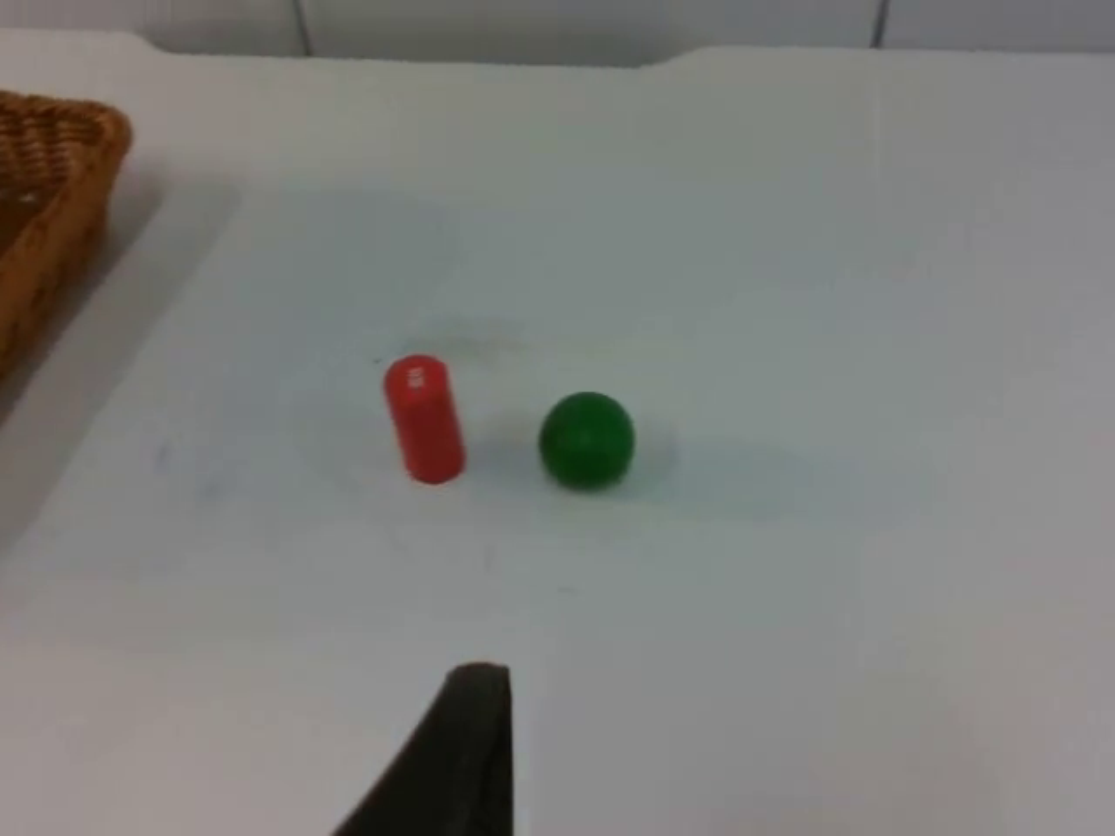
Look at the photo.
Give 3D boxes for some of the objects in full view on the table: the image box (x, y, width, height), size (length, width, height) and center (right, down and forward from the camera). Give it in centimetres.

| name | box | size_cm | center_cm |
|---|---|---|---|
| red cylinder | [383, 355, 82, 129] | [2.8, 2.3, 5.9] | [-5.8, 0.4, 47.4] |
| green ball | [538, 392, 98, 99] | [4.0, 3.4, 3.7] | [1.4, 1.6, 47.3] |

